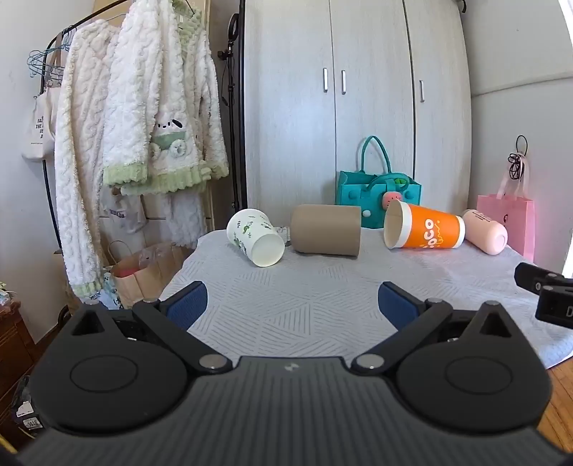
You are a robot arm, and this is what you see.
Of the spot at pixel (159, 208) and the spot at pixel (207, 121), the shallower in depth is the spot at pixel (207, 121).
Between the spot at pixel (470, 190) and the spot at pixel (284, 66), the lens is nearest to the spot at pixel (284, 66).
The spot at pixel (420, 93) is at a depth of 37.4 in.
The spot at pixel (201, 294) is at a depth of 5.1 in.
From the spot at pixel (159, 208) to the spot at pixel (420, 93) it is 50.7 in.
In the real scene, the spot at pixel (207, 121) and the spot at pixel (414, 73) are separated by 34.3 in, point to point.
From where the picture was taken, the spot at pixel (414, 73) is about 36.3 in away.
